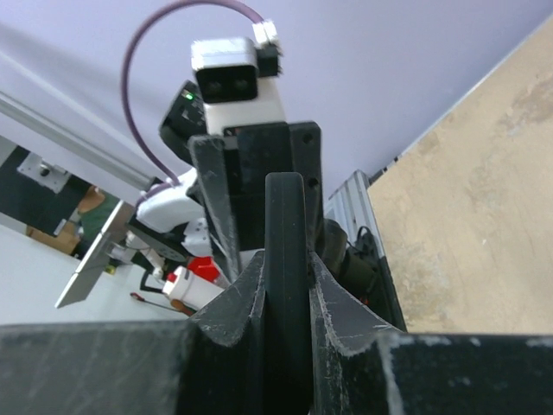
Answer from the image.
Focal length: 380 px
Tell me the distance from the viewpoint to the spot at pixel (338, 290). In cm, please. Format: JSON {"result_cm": 11.3}
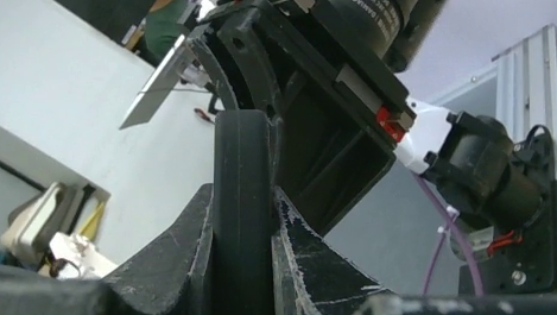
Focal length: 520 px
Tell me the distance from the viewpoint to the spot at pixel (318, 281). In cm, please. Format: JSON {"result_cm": 9.1}
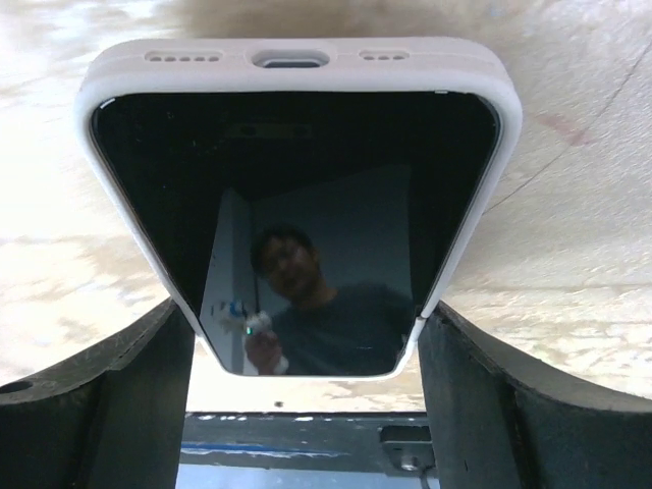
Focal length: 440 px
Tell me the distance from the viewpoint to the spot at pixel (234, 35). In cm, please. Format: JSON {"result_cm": 9.7}
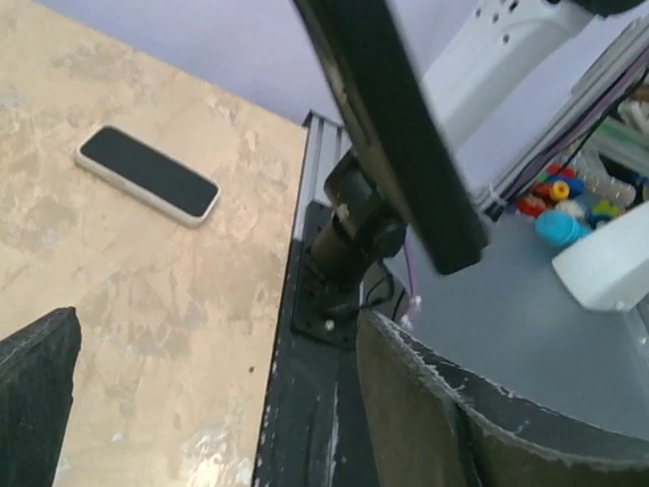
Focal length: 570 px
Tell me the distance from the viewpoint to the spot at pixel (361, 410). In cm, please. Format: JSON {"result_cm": 52.4}
